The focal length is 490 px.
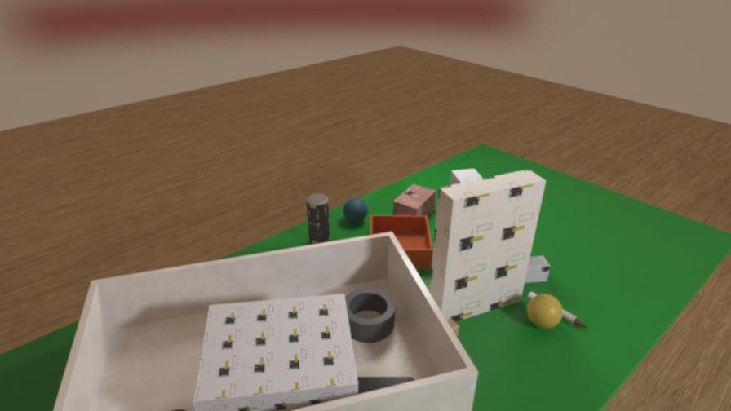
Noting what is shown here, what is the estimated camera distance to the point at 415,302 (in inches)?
37.39

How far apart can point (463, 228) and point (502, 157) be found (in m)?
0.879

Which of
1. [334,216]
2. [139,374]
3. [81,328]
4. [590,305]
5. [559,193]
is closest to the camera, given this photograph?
[81,328]

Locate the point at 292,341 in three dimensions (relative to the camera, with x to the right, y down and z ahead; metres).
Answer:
(-0.116, 0.215, 0.778)

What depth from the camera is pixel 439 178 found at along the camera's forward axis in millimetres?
1556

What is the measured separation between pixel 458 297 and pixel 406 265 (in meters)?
0.121

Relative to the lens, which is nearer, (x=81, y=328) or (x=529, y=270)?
(x=81, y=328)

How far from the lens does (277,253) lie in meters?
1.005

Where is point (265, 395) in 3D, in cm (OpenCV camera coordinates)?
(-14.2, 27.0, 69.9)

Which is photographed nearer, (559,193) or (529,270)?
(529,270)

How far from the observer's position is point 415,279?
93.3 centimetres

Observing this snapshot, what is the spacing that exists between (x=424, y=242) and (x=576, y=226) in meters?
0.422

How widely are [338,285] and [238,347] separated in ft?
1.175

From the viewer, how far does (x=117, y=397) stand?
842 millimetres

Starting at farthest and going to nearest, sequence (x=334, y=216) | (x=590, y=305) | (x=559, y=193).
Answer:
(x=559, y=193)
(x=334, y=216)
(x=590, y=305)

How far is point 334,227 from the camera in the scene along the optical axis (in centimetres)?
131.0

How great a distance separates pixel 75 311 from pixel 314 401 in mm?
2055

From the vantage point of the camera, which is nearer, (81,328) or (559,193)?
(81,328)

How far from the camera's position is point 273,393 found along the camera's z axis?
2.294ft

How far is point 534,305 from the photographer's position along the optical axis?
0.967 metres

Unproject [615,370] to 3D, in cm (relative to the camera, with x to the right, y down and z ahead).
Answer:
(45.6, 30.1, 89.7)

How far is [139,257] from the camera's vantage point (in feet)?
8.795

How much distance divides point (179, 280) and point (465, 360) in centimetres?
56.9
